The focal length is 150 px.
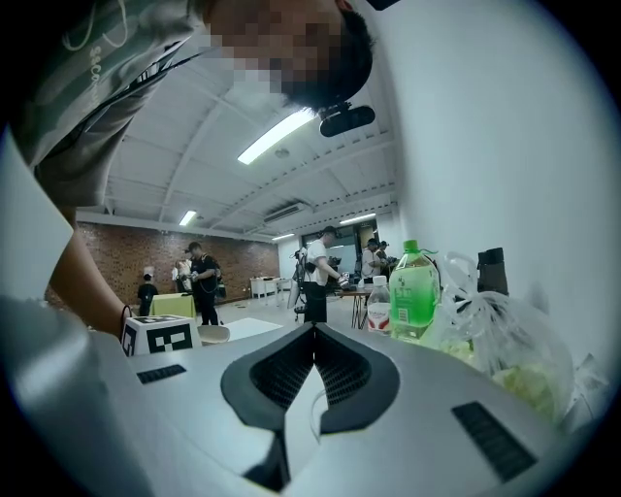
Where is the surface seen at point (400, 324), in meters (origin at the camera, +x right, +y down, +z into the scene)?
(0.168, 0.145, 0.245)

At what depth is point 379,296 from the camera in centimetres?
31.1

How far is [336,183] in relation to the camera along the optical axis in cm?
331.3

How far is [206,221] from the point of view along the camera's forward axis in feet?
13.342

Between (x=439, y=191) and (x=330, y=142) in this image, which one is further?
(x=330, y=142)

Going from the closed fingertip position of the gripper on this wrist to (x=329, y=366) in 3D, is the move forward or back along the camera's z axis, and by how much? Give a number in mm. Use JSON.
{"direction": "back", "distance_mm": 25}

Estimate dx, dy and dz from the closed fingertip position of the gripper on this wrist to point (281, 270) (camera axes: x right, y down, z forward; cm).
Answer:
(-118.5, 67.8, 519.3)

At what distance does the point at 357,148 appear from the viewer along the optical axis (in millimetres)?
2029

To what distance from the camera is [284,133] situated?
135.3 centimetres

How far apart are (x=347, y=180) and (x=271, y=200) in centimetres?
201.7

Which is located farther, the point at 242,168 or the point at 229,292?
the point at 229,292

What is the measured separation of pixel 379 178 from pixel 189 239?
18.796 ft

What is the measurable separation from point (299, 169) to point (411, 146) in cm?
199.7

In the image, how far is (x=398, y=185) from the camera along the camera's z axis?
2.981 meters

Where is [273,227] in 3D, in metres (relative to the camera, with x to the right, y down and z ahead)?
(-1.455, -0.816, 5.049)

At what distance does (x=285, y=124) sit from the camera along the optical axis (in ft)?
4.069

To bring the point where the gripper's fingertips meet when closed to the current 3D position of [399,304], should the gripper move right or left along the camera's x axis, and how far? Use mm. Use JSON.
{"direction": "right", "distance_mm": 169}

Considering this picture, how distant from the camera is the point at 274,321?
9.028 ft

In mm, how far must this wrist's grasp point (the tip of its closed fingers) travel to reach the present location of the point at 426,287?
232

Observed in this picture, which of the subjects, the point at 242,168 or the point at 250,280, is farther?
the point at 250,280

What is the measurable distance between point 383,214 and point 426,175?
12.540 ft

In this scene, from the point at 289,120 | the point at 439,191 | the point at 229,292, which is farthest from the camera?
the point at 229,292

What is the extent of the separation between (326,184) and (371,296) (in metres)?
3.428

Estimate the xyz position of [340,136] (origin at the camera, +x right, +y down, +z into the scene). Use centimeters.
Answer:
(40.3, -177.7, 191.9)

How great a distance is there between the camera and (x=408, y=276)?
0.777 ft

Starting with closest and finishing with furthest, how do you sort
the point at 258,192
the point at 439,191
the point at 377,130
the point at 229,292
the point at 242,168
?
the point at 439,191 < the point at 377,130 < the point at 242,168 < the point at 258,192 < the point at 229,292

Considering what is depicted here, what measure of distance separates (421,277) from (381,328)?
0.147 meters
